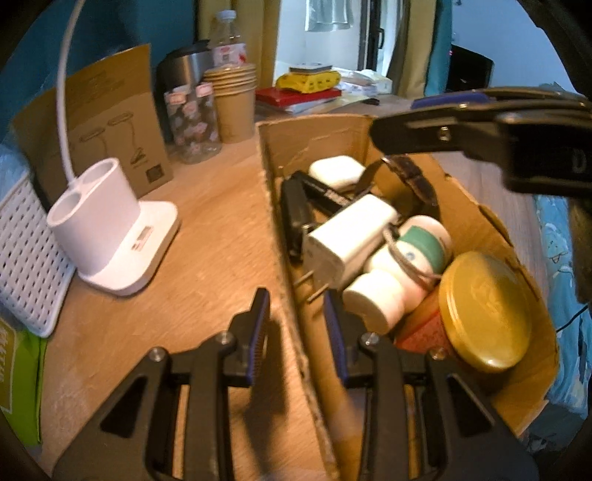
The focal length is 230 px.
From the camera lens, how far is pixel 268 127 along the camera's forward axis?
18.9cm

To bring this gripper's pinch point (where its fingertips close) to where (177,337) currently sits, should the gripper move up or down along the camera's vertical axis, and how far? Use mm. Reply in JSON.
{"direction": "down", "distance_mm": 29}

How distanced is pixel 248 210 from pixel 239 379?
0.160 meters

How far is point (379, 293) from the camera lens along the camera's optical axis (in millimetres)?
102

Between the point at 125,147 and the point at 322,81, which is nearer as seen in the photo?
the point at 125,147

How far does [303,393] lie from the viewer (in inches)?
4.14

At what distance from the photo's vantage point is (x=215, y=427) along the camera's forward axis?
41 millimetres

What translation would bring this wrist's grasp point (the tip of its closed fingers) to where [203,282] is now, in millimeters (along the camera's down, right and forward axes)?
(-4, -66, 23)

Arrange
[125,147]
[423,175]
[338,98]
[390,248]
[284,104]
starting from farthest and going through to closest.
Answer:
[338,98] > [284,104] > [125,147] > [423,175] > [390,248]

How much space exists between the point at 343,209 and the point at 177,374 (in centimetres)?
11.8

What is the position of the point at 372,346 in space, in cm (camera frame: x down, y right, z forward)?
(3.8, 2.8, 7.2)

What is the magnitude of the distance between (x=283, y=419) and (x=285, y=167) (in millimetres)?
212

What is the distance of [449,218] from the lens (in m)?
0.130

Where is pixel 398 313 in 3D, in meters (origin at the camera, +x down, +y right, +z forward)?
(0.037, 0.052, 0.102)

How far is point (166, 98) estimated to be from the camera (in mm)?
203

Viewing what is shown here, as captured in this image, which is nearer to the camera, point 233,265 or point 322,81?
point 233,265

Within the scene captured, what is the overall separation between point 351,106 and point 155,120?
40.0cm

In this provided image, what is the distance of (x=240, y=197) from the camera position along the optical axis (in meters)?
0.219

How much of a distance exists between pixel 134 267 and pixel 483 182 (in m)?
0.444

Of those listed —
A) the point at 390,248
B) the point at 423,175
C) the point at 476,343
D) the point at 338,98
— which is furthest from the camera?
the point at 338,98

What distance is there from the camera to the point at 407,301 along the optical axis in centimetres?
10.5

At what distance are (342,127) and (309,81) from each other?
0.253 m

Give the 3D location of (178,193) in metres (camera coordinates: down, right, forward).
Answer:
(-0.052, -0.130, 0.228)

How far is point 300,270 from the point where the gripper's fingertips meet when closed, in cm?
2.9

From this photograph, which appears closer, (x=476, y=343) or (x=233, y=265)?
(x=476, y=343)

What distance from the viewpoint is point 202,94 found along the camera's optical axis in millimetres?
212

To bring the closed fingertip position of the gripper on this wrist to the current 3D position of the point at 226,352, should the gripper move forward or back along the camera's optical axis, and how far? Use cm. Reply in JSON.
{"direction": "back", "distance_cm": 5.9}
